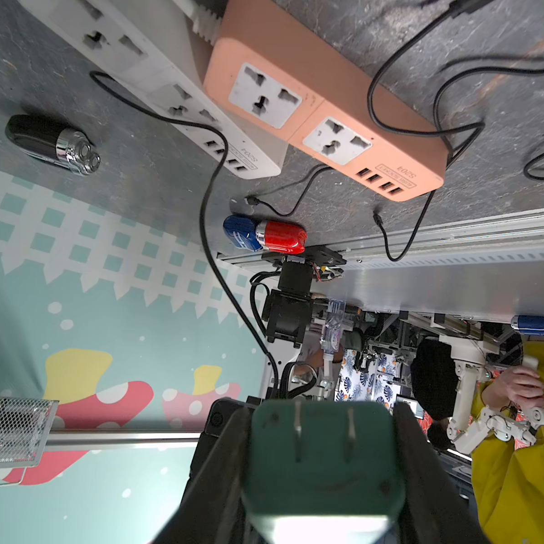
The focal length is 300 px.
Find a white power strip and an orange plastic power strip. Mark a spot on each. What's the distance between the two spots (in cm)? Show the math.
White power strip: pixel (138, 38), depth ≈ 15.1 cm
Orange plastic power strip: pixel (279, 78), depth ≈ 15.6 cm
Offset across the image ≈ 7.2 cm
Depth offset = 15.6 − 15.1 = 0.5 cm
Straight-line distance = √(offset across the image² + depth offset²) = √(7.2² + 0.5²) = 7.2 cm
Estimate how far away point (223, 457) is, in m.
0.076
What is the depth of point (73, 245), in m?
0.626
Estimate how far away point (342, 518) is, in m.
0.074
